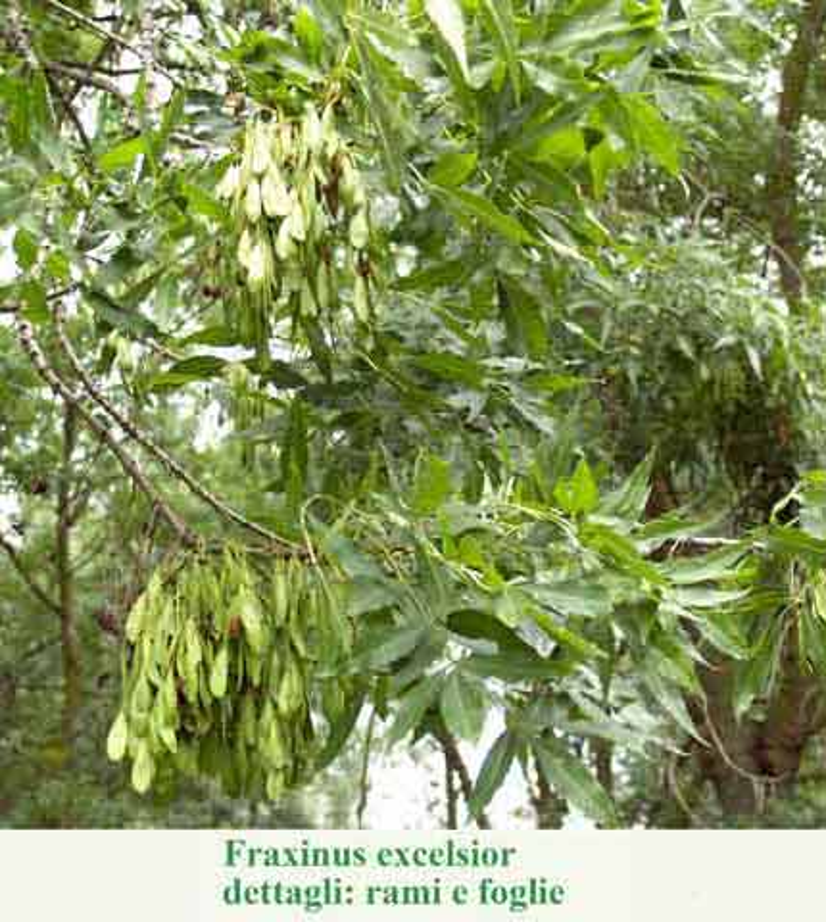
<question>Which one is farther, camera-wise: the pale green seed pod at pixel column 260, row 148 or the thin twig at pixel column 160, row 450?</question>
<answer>The thin twig, I'd say.</answer>
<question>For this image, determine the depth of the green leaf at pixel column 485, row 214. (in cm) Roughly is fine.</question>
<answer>Its depth is about 126 cm.</answer>
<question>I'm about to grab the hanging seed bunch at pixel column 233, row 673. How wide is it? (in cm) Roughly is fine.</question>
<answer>Approximately 14 cm.</answer>
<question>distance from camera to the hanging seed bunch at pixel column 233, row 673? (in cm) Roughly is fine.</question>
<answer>Roughly 123 cm from the viewpoint.</answer>
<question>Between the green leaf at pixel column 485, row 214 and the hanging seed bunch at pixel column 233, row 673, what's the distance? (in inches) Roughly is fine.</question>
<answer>~12 in</answer>
